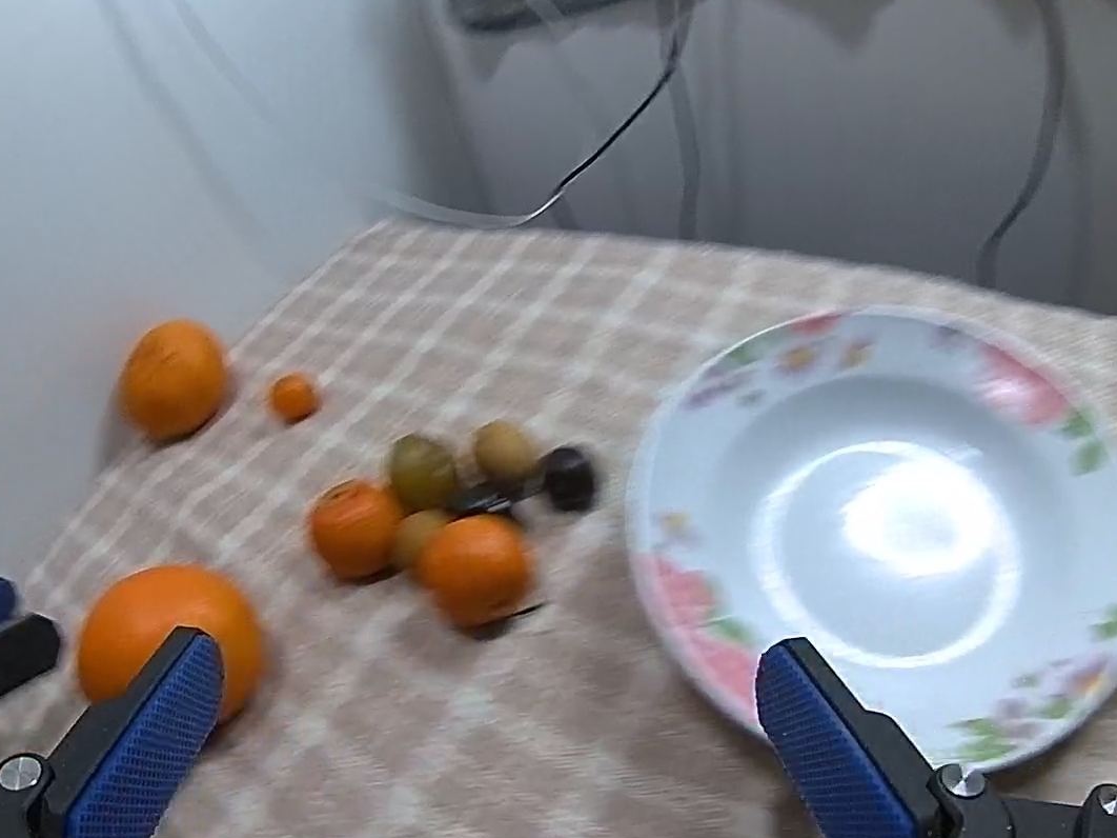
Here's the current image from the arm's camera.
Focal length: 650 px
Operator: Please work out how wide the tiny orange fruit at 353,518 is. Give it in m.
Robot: 0.035 m
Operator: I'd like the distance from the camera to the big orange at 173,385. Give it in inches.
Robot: 13.8 in
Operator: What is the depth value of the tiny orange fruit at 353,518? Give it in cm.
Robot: 24.2 cm
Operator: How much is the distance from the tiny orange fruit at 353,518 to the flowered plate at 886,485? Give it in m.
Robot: 0.198 m
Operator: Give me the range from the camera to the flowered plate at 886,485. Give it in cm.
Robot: 20.0 cm
